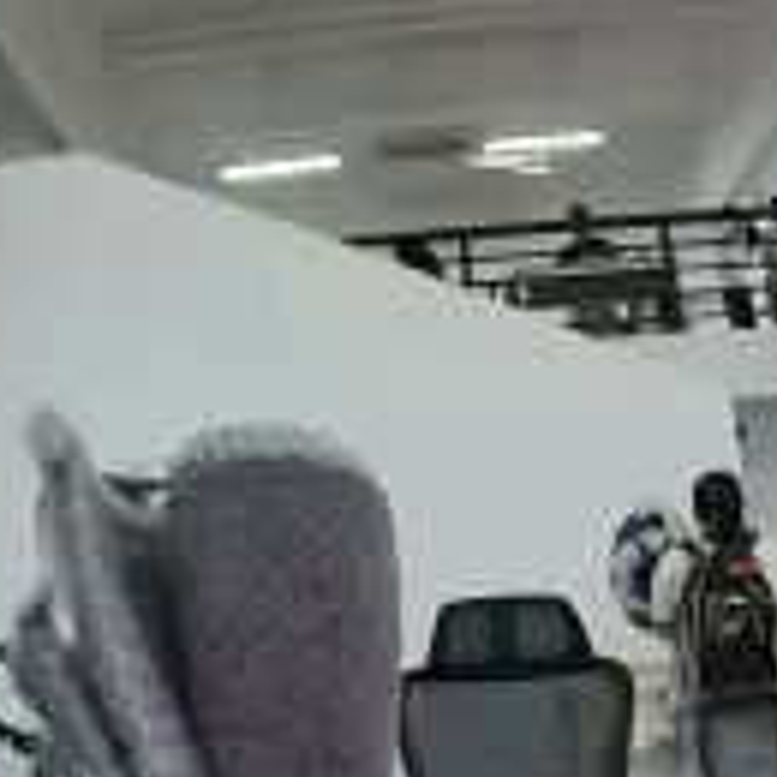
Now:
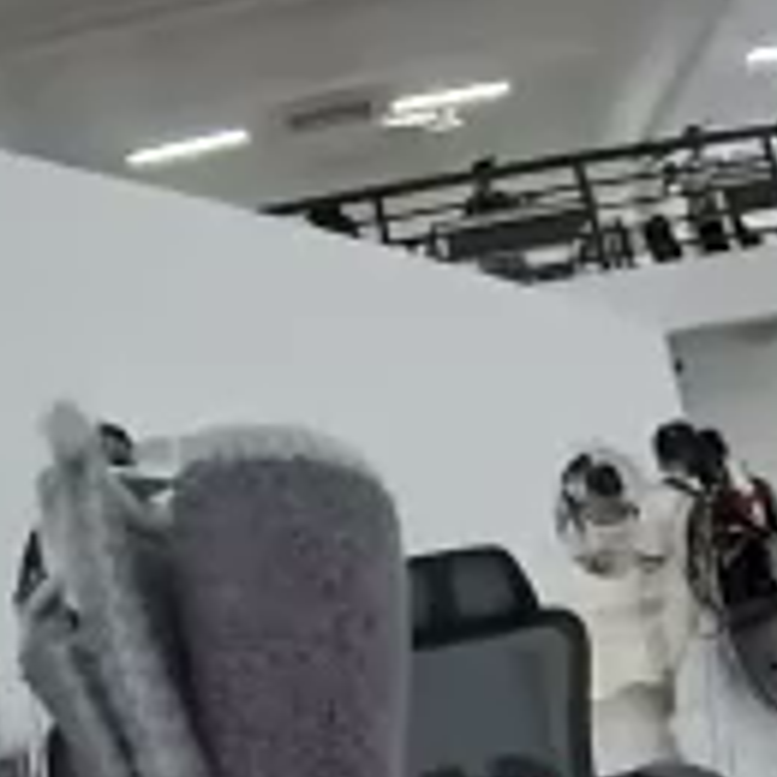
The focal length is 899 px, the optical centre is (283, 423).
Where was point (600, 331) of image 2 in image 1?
[669, 391]
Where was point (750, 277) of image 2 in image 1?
out of view
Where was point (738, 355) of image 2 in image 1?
out of view
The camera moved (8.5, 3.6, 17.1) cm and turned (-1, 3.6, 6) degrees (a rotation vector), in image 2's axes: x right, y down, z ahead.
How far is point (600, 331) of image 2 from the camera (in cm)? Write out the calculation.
Same point in image 1: (669, 391)
Lens distortion: too large to triangulate
Depth ≈ 409.9 cm
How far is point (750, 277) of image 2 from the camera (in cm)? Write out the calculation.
Same point in image 1: out of view, so can't triangulate
Depth ≈ 557.3 cm
